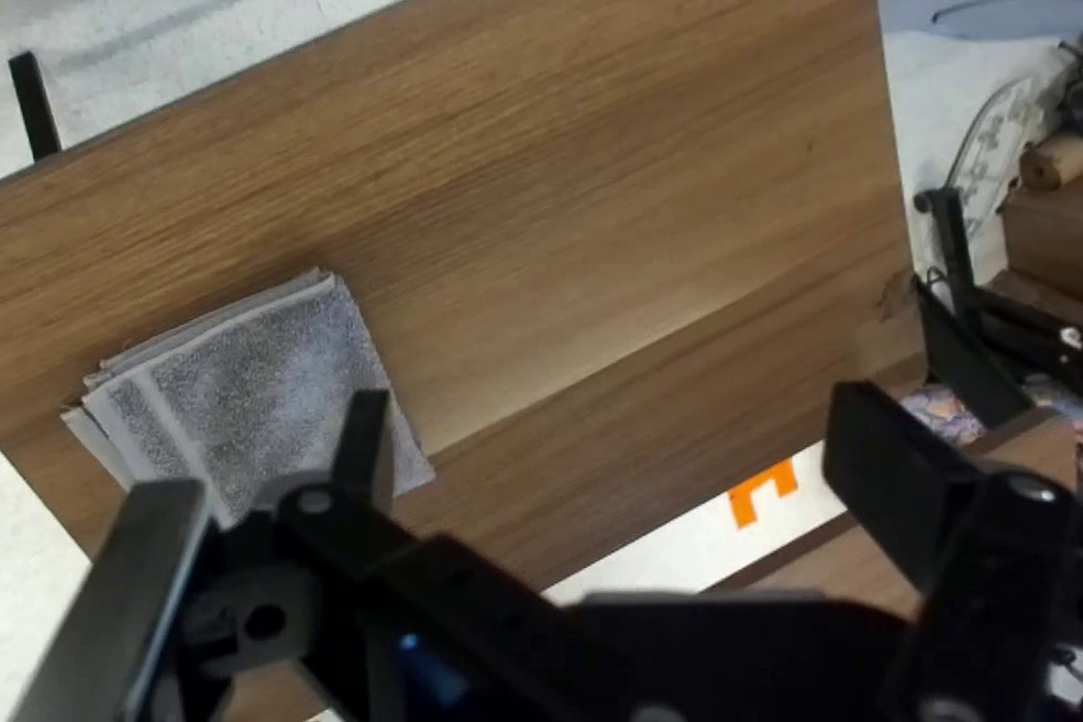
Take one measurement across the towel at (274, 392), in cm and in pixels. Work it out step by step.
Real size ~ 18.2 cm
Edges: (107, 470), (373, 347)
Apparent size = sqrt((373 - 107)**2 + (470 - 347)**2) = 293 px
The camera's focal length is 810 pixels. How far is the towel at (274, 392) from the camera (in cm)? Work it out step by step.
Distance = focal length * real size / apparent size = 810 * 18.2 / 293 = 50.3 cm
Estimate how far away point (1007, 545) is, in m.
0.097
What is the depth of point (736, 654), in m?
0.087
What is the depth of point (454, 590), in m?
0.088
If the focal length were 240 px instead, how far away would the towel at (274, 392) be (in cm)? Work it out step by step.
Distance = focal length * real size / apparent size = 240 * 18.2 / 293 = 14.9 cm
